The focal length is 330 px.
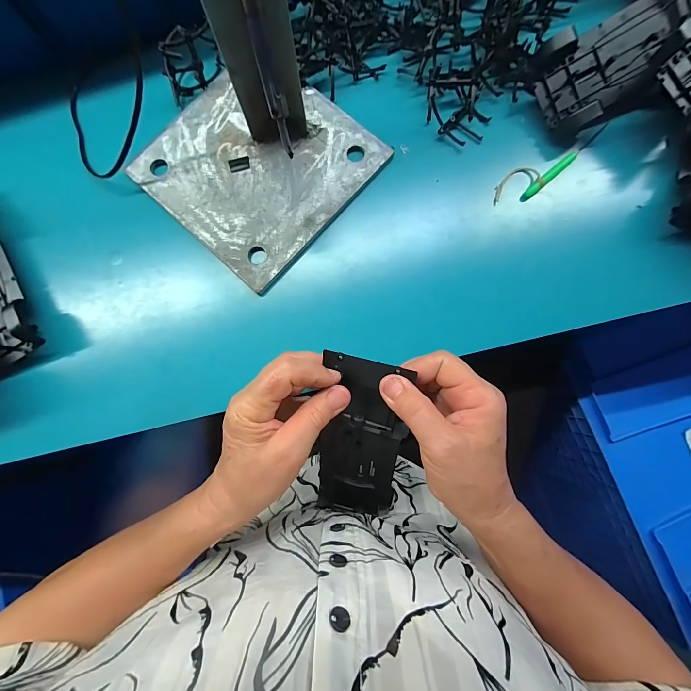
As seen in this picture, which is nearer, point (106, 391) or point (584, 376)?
point (106, 391)

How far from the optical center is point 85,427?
1.001ft

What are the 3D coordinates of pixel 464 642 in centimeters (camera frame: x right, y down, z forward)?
(6.3, 15.8, 17.5)

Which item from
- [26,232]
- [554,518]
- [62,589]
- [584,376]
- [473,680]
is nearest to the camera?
[473,680]

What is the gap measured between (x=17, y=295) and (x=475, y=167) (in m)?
0.463

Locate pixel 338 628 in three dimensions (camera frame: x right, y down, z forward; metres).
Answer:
(-0.004, 0.161, 0.188)

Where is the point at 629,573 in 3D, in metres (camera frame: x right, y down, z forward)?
(0.420, 0.338, 0.487)

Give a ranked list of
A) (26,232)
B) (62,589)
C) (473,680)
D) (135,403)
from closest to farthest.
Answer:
(473,680) → (62,589) → (135,403) → (26,232)

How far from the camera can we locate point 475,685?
15.9 centimetres

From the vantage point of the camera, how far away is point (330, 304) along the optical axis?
32.4 cm

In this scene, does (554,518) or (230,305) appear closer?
(230,305)

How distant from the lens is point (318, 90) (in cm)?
34.6

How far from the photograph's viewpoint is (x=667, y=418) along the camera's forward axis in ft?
1.549

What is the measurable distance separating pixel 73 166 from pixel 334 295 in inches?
11.96

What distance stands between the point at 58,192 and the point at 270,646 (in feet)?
1.450

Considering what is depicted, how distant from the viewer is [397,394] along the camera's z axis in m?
0.231

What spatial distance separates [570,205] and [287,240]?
282 mm

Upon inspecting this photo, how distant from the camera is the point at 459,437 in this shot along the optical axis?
21.0 centimetres

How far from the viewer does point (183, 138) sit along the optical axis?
13.41 inches

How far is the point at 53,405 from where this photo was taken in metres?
0.314

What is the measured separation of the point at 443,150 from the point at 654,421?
481 millimetres

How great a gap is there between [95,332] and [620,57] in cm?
56.5

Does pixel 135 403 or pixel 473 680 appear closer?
pixel 473 680
